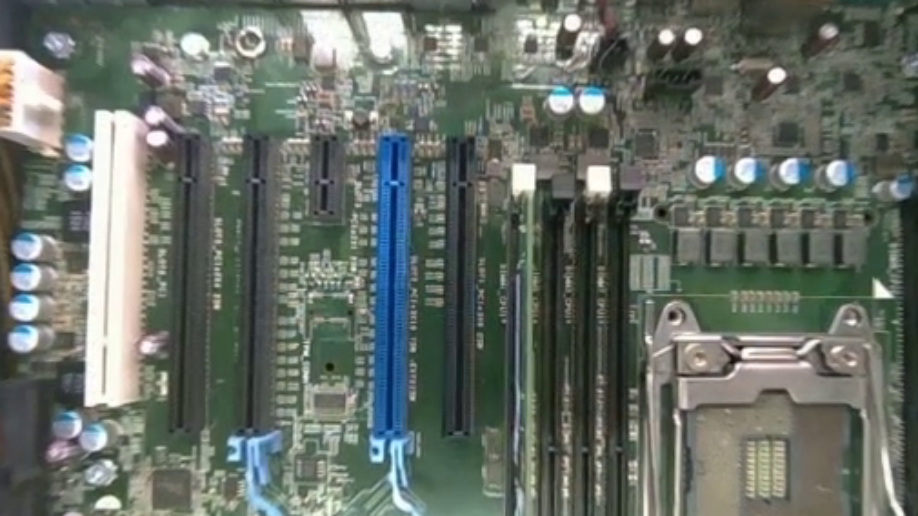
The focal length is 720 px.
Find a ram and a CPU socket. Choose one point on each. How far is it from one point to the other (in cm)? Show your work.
Ram: pixel (528, 438), depth ~ 22.0 cm
CPU socket: pixel (760, 466), depth ~ 22.2 cm
Gap across the image ~ 7.3 cm
Depth gap = 22.2 - 22.0 = 0.2 cm
Total distance = sqrt(gap across the image**2 + depth gap**2) = sqrt(7.3**2 + 0.2**2) = 7.3 cm
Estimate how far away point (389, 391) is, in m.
0.215
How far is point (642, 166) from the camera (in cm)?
22.8
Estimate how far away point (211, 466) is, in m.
0.220
